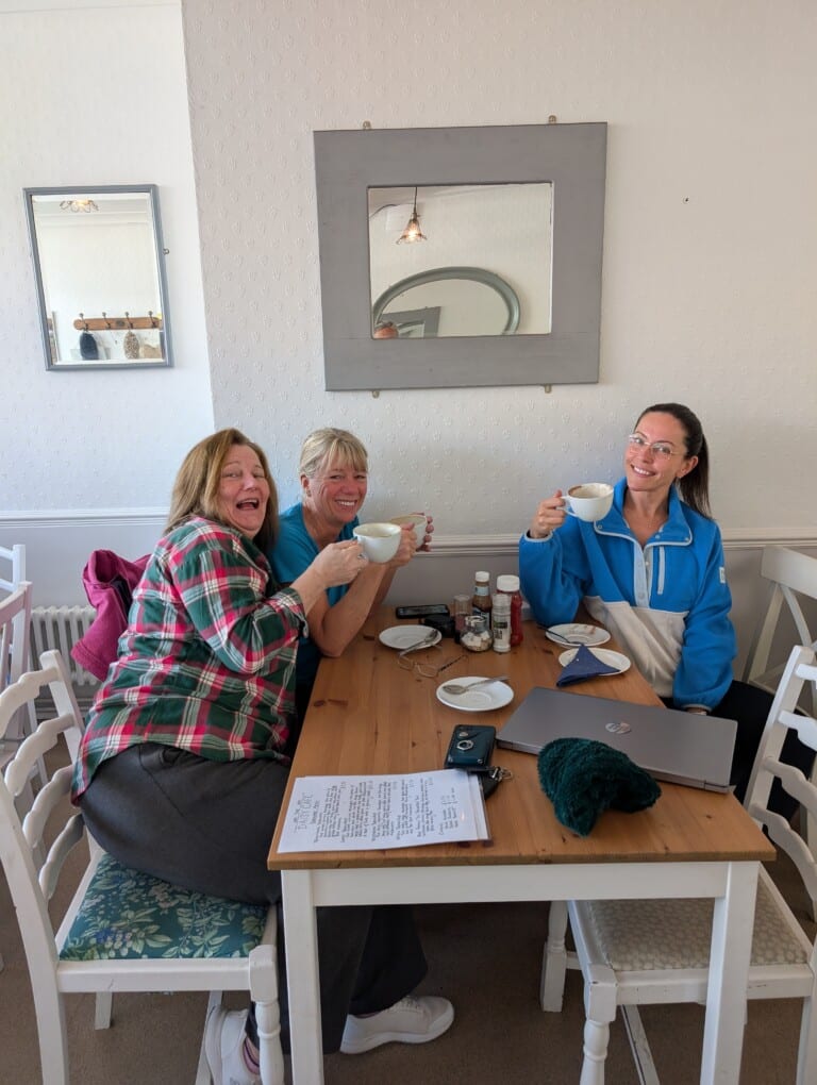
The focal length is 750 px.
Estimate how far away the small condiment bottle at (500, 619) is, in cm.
186.1
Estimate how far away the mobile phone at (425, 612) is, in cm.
214.9
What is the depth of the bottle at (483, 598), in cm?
194.7
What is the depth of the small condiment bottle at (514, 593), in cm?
191.3
